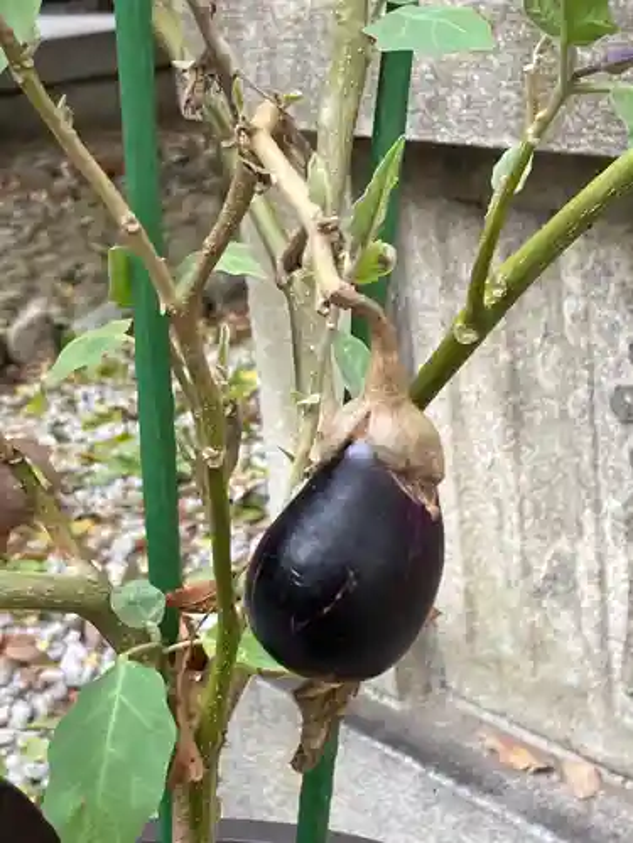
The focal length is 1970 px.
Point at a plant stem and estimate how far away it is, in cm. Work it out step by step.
Position in the image: (510, 191)
Edges: (463, 322), (564, 26)
Size in the image = sqrt((564 - 463)**2 + (322 - 26)**2) = 313 px
Actual size ~ 10.3 cm
Distance = focal length * actual size / size in the image = 1970 * 10.3 / 313 = 64.8 cm
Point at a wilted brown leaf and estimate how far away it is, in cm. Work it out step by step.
Position in the image: (318, 719)
Edges: (297, 771), (331, 685)
Size in the image = sqrt((331 - 297)**2 + (771 - 685)**2) = 92 px
Actual size ~ 3.6 cm
Distance = focal length * actual size / size in the image = 1970 * 3.6 / 92 = 77.1 cm
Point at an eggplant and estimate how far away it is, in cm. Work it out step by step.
Position in the image: (357, 536)
Edges: (316, 678), (390, 324)
Size in the image = sqrt((390 - 316)**2 + (678 - 324)**2) = 362 px
Actual size ~ 11.6 cm
Distance = focal length * actual size / size in the image = 1970 * 11.6 / 362 = 63.1 cm
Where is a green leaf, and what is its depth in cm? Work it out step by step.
Position in the image: (377, 196)
Edges: (353, 250), (402, 135)
Size in the image = sqrt((402 - 353)**2 + (250 - 135)**2) = 125 px
Actual size ~ 4.0 cm
Distance = focal length * actual size / size in the image = 1970 * 4.0 / 125 = 63.0 cm
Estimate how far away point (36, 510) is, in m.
0.78
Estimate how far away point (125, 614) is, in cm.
73.1
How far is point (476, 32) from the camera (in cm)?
69.7
